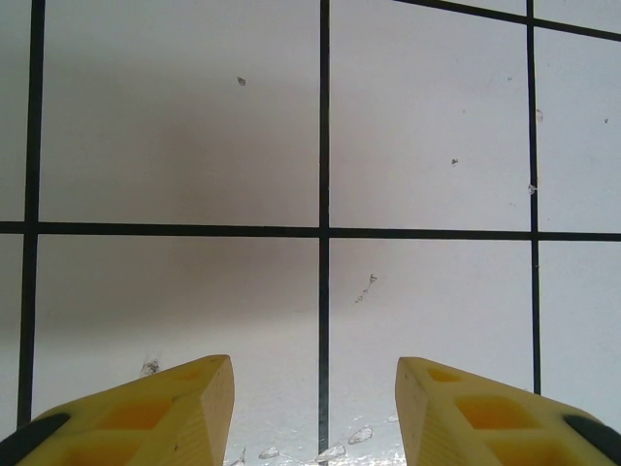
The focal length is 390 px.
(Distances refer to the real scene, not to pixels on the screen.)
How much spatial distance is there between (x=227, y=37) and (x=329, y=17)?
0.138ft

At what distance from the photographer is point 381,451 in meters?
0.151

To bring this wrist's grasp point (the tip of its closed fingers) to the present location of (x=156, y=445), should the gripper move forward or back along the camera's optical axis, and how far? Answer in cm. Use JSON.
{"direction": "back", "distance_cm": 3.8}

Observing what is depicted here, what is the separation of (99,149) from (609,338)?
0.770 ft

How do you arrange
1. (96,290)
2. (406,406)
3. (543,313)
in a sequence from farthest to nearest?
(543,313) → (96,290) → (406,406)

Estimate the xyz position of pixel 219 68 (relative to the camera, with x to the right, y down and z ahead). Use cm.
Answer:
(-3.3, -6.2, 14.1)

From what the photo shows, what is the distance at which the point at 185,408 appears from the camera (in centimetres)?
6.6

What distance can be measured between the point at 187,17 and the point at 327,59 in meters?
0.054

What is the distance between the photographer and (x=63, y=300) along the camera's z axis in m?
0.126

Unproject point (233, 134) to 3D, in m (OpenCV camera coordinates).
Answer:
(-0.028, -0.037, 0.141)

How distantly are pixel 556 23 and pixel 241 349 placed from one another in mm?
204

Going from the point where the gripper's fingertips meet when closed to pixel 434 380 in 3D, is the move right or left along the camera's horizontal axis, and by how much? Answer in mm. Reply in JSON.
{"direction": "right", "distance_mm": 24}

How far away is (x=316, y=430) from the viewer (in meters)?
0.145

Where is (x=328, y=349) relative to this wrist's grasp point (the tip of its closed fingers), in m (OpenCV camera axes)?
(0.006, 0.010, 0.054)

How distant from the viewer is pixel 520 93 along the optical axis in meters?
0.174

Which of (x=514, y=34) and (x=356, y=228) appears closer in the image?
(x=356, y=228)

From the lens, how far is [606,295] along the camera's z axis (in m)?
0.182

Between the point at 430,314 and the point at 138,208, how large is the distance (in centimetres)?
12.0

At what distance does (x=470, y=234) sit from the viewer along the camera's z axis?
0.164m

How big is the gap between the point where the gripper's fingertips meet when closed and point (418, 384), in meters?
0.027

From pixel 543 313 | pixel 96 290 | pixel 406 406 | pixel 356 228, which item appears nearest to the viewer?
pixel 406 406

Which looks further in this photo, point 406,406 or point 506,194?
point 506,194

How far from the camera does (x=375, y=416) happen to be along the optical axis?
5.94 inches

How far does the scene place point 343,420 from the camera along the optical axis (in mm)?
148

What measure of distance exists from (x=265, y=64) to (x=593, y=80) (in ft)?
0.524

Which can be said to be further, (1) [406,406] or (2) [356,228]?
(2) [356,228]

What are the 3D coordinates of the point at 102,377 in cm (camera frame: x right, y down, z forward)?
(-6.9, 4.8, 12.8)
